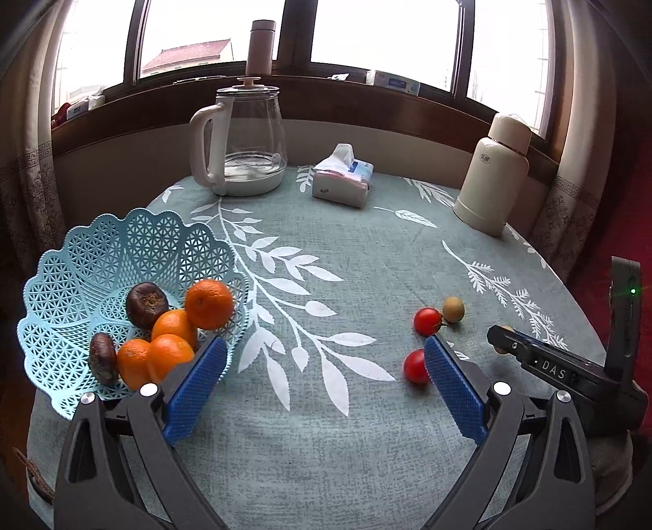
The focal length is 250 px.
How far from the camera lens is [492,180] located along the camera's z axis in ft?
1.248

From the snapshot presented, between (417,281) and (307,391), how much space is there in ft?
0.610

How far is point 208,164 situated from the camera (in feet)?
1.190

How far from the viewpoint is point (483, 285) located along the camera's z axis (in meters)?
0.295

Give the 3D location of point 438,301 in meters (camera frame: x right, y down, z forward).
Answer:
(0.132, 0.039, 0.267)

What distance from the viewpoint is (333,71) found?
1.880 ft

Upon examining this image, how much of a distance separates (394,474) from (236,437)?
112 millimetres

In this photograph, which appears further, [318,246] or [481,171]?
[481,171]

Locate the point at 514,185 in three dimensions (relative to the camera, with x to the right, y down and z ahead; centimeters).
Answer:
(37.2, -16.0, 36.6)

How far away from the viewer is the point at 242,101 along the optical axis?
318 millimetres

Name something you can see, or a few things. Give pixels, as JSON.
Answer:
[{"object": "basket", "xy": [82, 285]}]

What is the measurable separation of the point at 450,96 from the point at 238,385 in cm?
92.6

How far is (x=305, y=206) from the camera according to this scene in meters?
0.387

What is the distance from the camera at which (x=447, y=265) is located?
0.320m

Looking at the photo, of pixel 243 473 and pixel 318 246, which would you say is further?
pixel 318 246

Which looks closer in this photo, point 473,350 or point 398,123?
point 473,350

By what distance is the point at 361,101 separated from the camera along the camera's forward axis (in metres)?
0.519

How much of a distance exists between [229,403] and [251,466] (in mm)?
51
